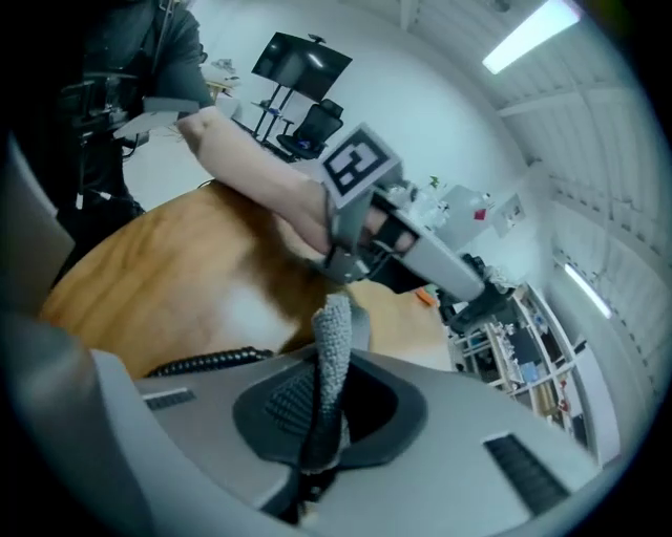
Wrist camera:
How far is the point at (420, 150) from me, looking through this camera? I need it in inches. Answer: 64.9 inches
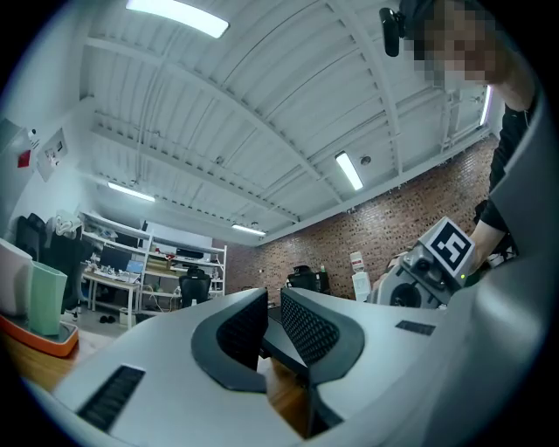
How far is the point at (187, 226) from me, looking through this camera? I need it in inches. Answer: 139.5 inches
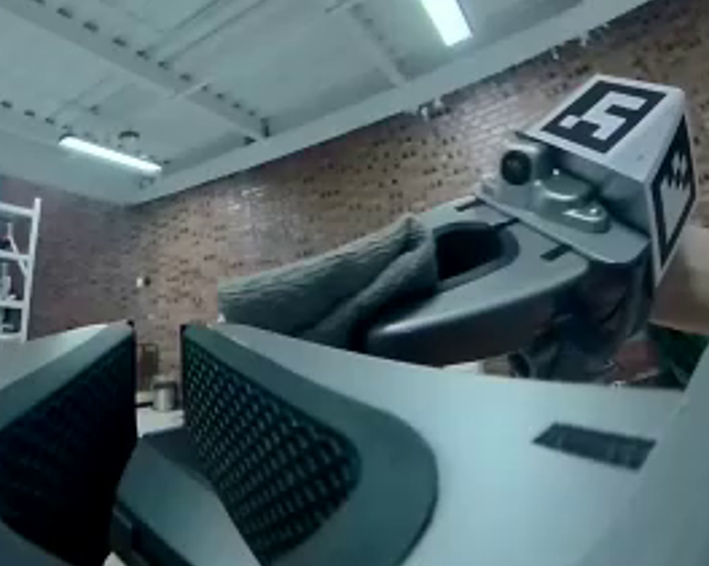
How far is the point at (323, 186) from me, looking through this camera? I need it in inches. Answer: 136.1 inches
